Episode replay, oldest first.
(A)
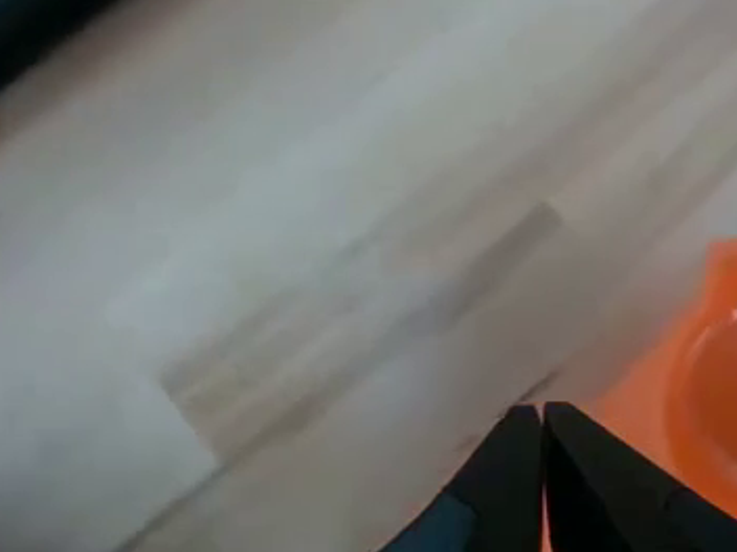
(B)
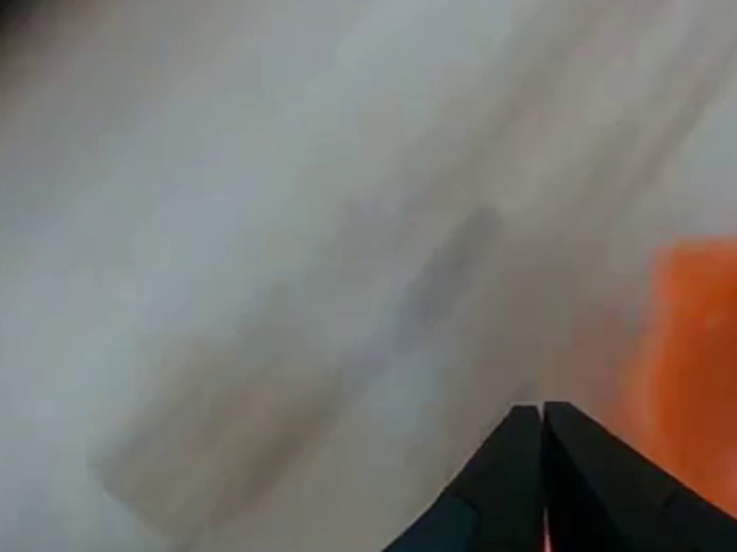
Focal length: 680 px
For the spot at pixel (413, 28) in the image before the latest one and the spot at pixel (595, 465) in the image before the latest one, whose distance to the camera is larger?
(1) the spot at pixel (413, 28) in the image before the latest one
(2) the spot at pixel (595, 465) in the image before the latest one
1
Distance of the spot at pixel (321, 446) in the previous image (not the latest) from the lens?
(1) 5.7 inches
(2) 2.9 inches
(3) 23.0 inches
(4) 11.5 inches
1
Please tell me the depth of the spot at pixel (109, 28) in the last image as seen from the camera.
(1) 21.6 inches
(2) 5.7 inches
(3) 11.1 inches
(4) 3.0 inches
2
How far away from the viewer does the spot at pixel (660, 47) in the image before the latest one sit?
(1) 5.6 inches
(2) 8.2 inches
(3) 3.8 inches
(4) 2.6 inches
1
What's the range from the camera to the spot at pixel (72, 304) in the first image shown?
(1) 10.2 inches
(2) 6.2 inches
2
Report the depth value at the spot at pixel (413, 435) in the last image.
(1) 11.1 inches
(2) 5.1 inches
2
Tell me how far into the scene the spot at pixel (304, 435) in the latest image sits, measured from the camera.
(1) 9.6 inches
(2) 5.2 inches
2
